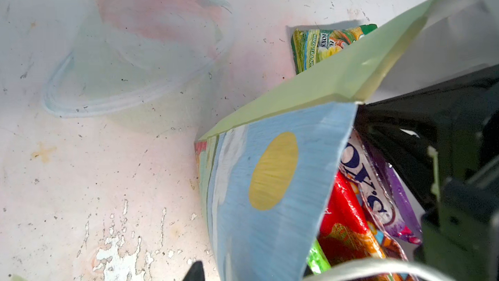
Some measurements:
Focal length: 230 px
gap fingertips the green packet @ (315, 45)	0.310 m.
